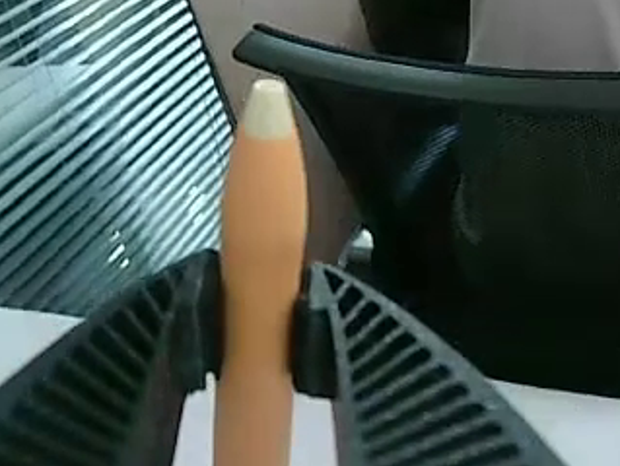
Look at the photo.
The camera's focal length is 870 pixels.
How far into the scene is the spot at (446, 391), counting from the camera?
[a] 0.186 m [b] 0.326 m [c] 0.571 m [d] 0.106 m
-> d
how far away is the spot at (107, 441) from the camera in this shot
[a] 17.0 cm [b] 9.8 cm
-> b
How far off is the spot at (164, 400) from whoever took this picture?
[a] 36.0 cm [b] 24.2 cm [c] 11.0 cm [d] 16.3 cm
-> c
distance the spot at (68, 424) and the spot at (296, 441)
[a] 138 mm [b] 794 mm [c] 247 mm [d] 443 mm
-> d
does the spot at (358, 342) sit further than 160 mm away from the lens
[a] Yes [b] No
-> b
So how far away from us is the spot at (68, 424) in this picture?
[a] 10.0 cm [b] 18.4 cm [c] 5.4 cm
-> a
